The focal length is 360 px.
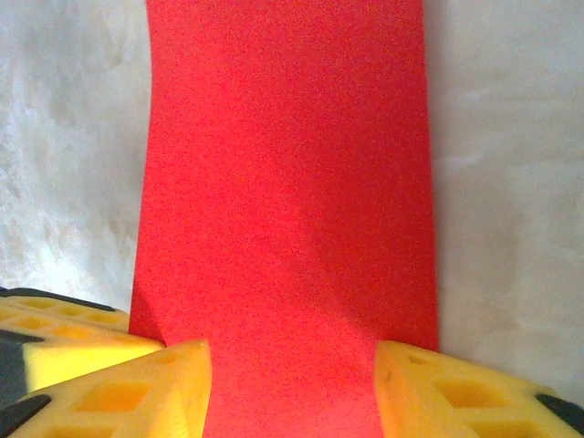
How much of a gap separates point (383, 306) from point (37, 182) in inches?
9.46

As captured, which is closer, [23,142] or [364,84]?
[364,84]

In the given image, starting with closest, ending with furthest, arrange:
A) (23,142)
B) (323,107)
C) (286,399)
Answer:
(323,107) → (286,399) → (23,142)

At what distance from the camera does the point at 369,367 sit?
9.4 centimetres

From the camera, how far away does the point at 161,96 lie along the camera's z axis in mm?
122

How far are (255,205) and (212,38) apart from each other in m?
0.051

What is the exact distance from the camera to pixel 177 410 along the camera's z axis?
0.069 metres

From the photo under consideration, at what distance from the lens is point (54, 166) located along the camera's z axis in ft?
0.688

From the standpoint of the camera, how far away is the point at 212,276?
12.1 cm

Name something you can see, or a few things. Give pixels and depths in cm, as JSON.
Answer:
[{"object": "sheet", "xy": [287, 182], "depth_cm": 9.8}]

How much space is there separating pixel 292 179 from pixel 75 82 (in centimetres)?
14.3

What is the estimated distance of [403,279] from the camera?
84 millimetres

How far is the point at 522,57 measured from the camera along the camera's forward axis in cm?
6.4

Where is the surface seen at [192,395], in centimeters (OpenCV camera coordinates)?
(-2.2, 3.8, 7.8)

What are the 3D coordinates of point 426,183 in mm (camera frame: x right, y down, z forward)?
(29, -9, 78)

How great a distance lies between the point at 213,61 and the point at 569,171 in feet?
0.306

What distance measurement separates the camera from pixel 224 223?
114 mm

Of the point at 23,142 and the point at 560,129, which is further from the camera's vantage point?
the point at 23,142
